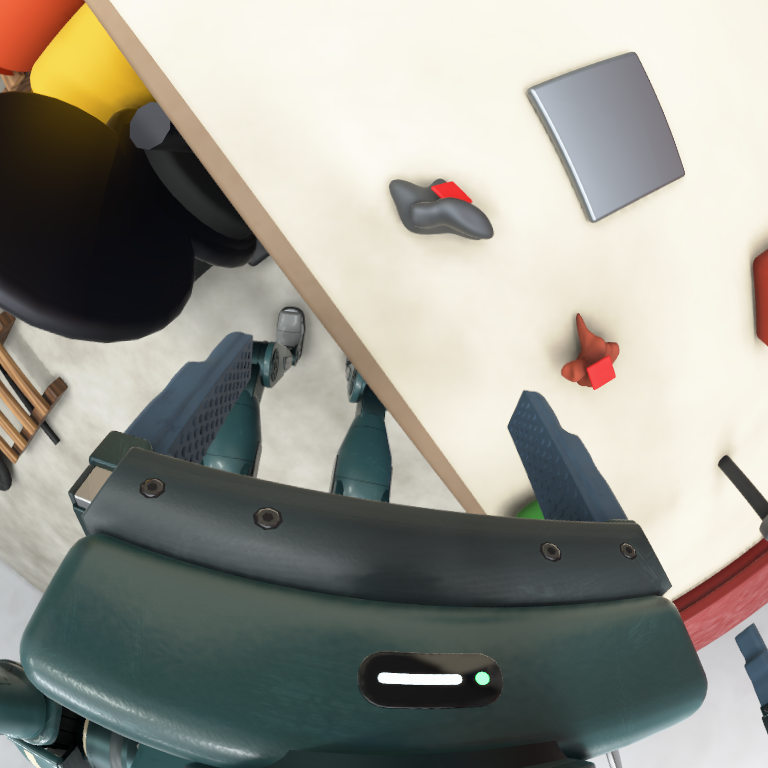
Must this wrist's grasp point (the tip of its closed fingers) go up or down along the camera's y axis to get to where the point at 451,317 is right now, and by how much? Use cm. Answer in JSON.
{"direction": "up", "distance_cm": 5.8}

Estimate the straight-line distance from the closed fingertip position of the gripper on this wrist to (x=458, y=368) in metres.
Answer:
0.216

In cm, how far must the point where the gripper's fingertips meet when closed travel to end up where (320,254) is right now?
18.9

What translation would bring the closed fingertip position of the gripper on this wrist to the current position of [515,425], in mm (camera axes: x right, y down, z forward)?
(53, 18, 1)

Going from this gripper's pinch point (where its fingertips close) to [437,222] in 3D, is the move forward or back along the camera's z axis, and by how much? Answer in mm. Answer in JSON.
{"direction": "forward", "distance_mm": 105}

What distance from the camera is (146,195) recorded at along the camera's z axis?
0.579 metres

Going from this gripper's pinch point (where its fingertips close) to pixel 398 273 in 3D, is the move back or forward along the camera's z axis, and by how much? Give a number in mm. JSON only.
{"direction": "forward", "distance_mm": 158}

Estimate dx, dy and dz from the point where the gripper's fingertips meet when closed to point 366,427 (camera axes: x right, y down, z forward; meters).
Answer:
(-0.036, 0.085, 0.593)

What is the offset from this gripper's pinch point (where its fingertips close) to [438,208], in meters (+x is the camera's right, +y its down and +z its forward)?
(0.036, -0.122, 0.093)

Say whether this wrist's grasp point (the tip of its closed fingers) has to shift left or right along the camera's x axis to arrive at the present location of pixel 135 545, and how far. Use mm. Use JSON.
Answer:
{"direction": "left", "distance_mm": 40}

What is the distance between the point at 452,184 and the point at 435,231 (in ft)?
0.129

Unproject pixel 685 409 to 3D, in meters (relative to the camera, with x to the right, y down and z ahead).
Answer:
(0.396, 0.034, 0.396)

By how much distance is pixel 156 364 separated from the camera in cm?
132.6

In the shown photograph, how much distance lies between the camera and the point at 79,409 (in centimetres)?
142.1

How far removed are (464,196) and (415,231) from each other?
0.151ft

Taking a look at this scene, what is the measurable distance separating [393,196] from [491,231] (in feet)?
0.254

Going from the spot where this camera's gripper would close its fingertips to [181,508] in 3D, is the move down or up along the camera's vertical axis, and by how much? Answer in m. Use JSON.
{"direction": "down", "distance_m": 0.020}

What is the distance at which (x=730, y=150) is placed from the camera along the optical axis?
23.3 cm

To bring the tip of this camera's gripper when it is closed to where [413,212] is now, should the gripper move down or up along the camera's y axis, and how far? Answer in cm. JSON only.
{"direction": "up", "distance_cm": 11.9}

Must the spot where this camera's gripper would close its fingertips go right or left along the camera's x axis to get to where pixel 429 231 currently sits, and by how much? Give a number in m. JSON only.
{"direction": "right", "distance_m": 0.033}
